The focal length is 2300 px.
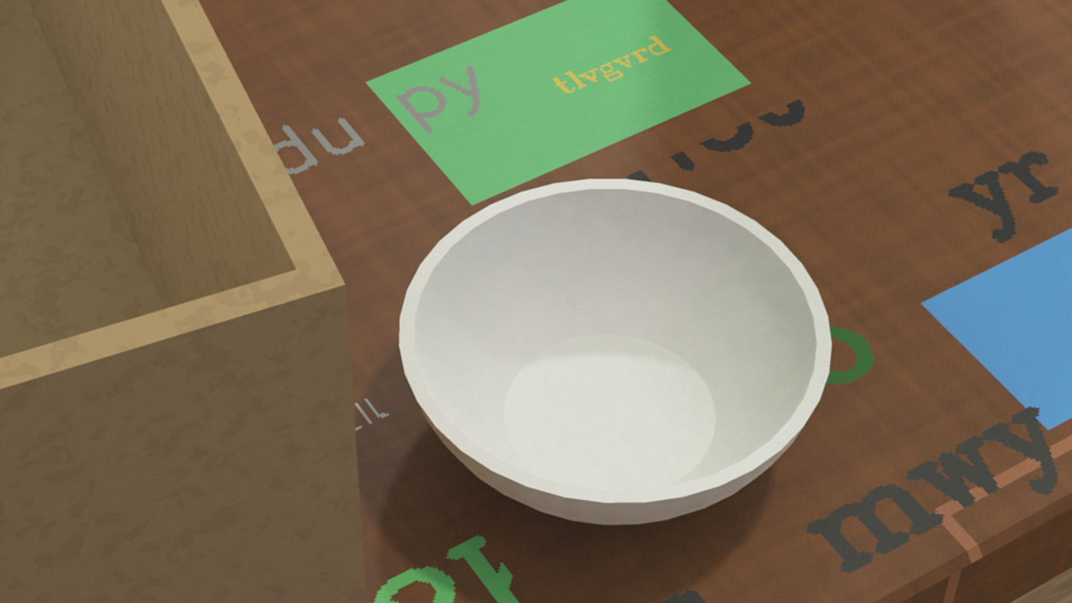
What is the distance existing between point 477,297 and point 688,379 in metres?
0.048

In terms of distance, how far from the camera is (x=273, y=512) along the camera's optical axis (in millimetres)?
381

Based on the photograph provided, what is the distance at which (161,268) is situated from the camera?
0.489 meters

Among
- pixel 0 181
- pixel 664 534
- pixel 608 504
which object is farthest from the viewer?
pixel 0 181

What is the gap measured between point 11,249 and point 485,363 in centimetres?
11.2

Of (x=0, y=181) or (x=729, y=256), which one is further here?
(x=0, y=181)

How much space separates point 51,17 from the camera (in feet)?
1.762

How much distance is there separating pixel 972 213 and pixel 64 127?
212 millimetres

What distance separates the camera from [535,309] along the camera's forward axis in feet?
1.624

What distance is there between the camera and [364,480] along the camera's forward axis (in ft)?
1.557

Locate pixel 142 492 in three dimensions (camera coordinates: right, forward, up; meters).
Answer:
(-0.062, 0.363, -0.030)

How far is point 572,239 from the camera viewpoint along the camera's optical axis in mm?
495

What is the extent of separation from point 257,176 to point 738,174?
196 mm

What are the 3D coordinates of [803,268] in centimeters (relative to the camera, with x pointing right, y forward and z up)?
(5.5, 47.5, 0.7)

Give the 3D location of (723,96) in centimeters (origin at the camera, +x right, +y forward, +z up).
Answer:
(4.5, 55.5, 4.9)

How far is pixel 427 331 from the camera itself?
471 millimetres

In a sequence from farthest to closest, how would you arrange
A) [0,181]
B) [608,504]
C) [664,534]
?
1. [0,181]
2. [664,534]
3. [608,504]

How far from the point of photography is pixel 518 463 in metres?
0.472

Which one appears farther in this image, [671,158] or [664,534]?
[671,158]

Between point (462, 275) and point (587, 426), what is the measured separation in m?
0.041

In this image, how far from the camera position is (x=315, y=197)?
0.530m

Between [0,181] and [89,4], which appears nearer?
[89,4]

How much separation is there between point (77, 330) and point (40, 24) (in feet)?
0.327
